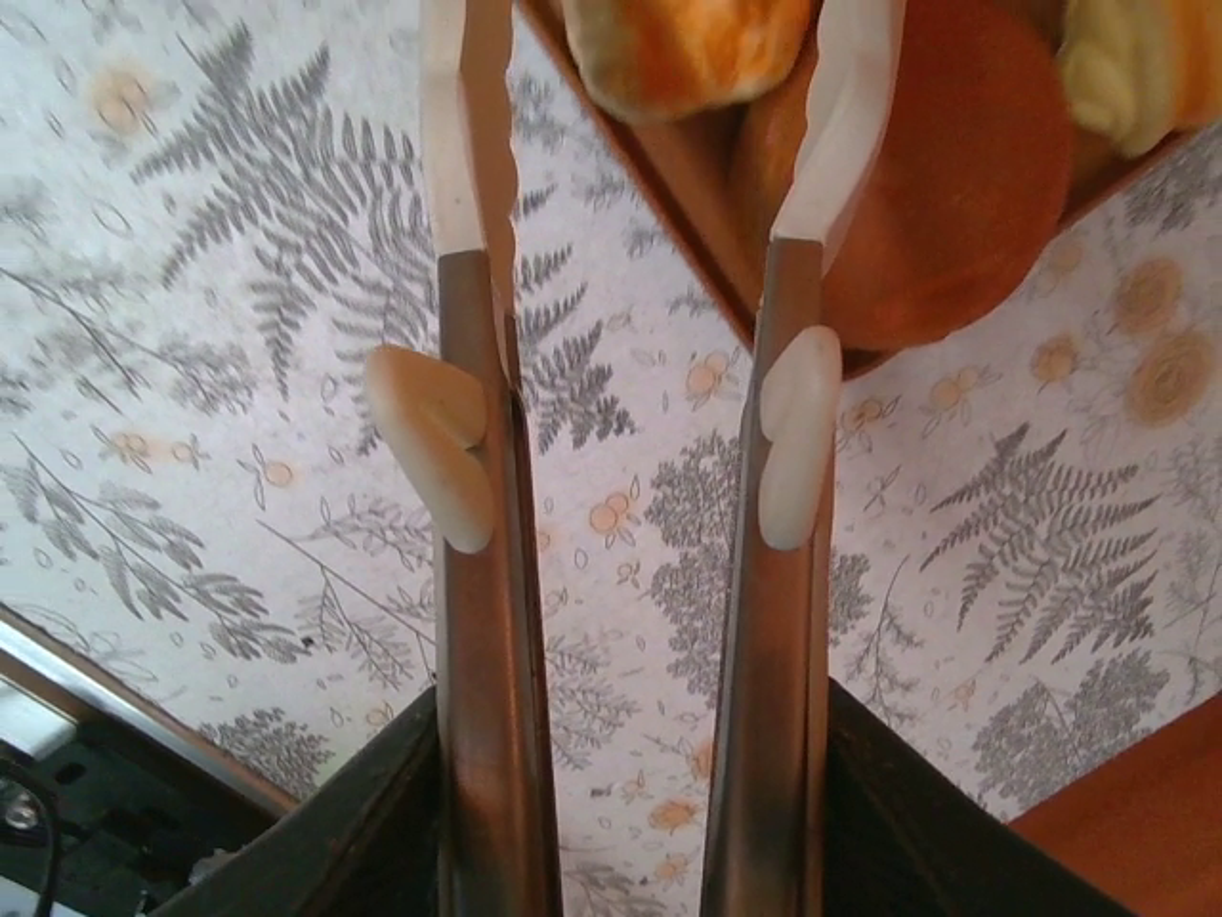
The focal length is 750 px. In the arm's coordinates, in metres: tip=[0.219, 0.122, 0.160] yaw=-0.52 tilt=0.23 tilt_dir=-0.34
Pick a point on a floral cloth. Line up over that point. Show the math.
Floral cloth: pixel (214, 230)
Going straight down, the gripper lands at: (629, 714)
Gap right in the image ~ -0.077 m
Gap up in the image ~ 0.047 m
Image right, in the arm's axes = (cos(yaw), sin(yaw)) = (cos(-0.52), sin(-0.52)) = (0.868, -0.497)
Image up, in the arm's axes = (-sin(yaw), cos(yaw)) = (0.497, 0.868)
Move = gap right * image right + gap up * image up = -0.077 * (0.868, -0.497) + 0.047 * (0.497, 0.868) = (-0.043, 0.079) m
New position = tip + move = (0.219, 0.122) + (-0.043, 0.079) = (0.176, 0.201) m
Distance to move = sqrt((-0.043)**2 + 0.079**2) = 0.090 m
Already lined up (within 0.02 m)? 0.090 >= 0.02, so no
